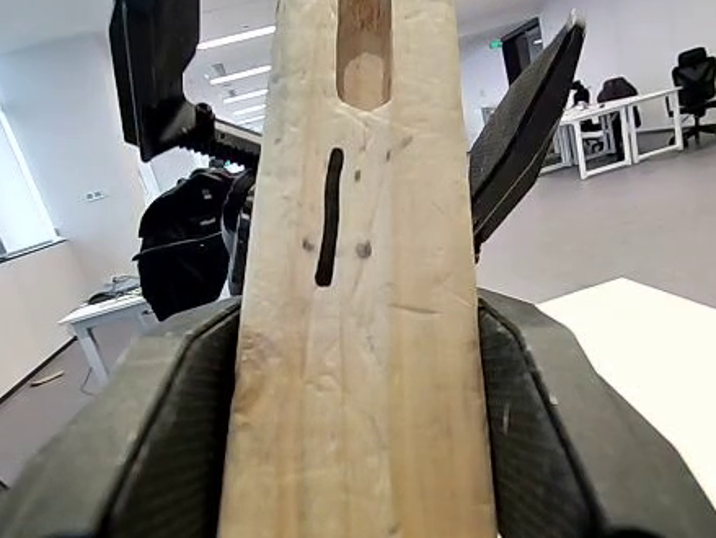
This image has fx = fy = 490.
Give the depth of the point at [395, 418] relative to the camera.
7.3cm.

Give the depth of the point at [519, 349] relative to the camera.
6.8cm.

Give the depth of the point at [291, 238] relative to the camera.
8.2cm.

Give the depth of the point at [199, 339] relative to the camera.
7.0cm.

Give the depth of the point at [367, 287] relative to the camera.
7.9cm.

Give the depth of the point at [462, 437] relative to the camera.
7.2cm.

